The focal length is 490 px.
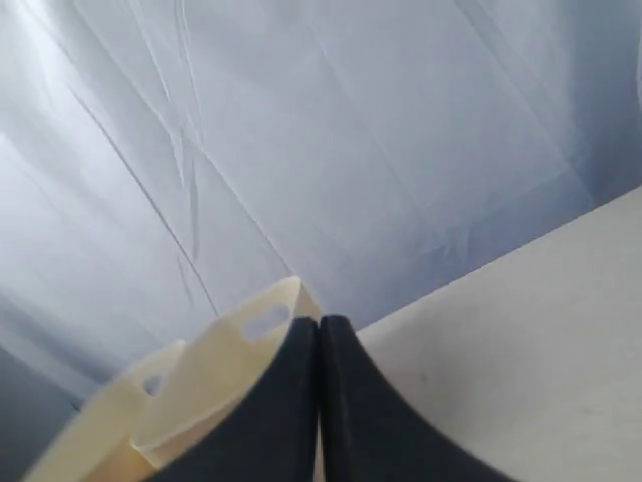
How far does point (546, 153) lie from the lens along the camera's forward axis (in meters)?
0.723

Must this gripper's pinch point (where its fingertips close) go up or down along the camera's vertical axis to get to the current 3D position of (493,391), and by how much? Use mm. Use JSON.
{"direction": "down", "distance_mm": 125}

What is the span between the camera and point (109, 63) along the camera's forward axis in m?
0.759

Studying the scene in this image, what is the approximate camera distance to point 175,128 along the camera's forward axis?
78.7 centimetres

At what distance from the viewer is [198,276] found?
878 millimetres

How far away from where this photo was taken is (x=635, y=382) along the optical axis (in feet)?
1.228

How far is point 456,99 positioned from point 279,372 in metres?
0.688

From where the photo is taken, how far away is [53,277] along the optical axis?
0.926 metres

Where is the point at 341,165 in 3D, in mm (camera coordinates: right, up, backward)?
(34, 86, -774)

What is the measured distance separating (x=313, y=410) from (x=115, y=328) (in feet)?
3.153

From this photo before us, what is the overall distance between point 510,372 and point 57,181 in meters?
0.761

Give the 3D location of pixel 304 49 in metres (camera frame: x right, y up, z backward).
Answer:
(-0.022, 0.246, -0.717)

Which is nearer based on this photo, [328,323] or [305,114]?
[328,323]

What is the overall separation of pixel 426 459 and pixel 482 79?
71.1 cm

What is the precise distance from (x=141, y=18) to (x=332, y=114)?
31.1 centimetres

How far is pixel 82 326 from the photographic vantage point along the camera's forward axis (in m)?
0.959

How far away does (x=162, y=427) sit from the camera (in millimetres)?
508

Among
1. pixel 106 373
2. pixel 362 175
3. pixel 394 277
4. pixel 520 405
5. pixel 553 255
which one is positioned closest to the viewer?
pixel 520 405

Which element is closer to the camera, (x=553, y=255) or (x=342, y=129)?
(x=553, y=255)

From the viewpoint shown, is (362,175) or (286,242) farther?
(286,242)

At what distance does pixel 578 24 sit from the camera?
0.660 metres

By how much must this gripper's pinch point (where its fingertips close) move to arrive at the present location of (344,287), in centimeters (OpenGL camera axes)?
(4.3, -8.4, -72.8)

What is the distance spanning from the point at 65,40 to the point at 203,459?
83.5 cm

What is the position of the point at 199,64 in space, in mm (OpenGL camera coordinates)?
(-181, 233, -745)

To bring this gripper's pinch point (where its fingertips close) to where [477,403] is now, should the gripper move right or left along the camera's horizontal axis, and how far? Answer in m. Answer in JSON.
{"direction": "right", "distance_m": 0.145}

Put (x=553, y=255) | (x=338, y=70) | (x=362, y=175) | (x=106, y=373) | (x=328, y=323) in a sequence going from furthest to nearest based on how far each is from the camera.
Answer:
(x=106, y=373), (x=362, y=175), (x=338, y=70), (x=553, y=255), (x=328, y=323)

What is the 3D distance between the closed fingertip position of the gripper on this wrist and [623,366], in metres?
0.374
